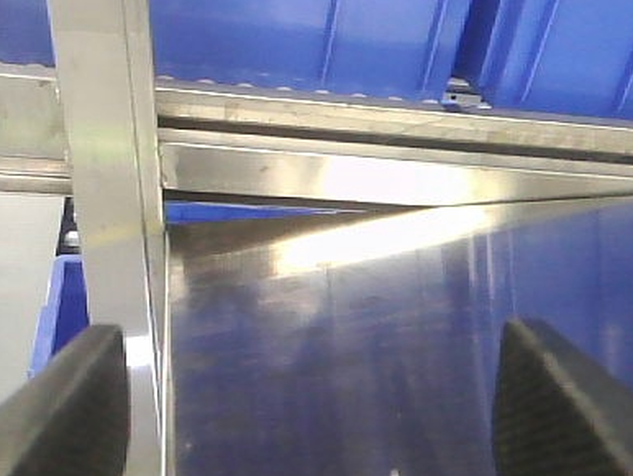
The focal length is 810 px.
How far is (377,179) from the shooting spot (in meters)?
0.657

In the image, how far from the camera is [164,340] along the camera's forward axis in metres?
0.516

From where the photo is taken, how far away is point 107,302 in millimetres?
642

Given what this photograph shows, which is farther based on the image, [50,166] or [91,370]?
[50,166]

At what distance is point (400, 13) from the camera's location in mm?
715

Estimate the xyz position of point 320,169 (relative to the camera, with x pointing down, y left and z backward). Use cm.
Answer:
(-5.4, -0.3, -64.4)

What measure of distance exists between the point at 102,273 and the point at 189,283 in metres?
0.097

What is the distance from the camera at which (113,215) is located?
23.91 inches

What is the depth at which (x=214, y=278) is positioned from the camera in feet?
1.879

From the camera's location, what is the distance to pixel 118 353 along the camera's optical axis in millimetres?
115

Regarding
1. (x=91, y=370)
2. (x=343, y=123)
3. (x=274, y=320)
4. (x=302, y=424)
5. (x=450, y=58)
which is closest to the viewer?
(x=91, y=370)

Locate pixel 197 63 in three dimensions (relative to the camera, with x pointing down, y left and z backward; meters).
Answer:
(-0.157, 0.107, -0.717)

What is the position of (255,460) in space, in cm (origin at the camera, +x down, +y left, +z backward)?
(11.4, 3.2, -43.1)

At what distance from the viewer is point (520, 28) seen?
70.5cm

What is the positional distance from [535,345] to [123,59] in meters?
0.490

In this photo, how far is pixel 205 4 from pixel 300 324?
312mm

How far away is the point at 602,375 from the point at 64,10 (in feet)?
1.633

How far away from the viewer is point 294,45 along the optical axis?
2.360 ft

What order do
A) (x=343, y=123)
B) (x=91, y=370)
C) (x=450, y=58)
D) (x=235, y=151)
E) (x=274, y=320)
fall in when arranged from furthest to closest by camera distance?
(x=450, y=58) → (x=343, y=123) → (x=235, y=151) → (x=274, y=320) → (x=91, y=370)

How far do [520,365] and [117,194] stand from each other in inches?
20.53

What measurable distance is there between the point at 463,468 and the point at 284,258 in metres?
0.219

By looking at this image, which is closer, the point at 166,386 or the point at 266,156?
the point at 166,386

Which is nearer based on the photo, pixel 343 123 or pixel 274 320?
pixel 274 320
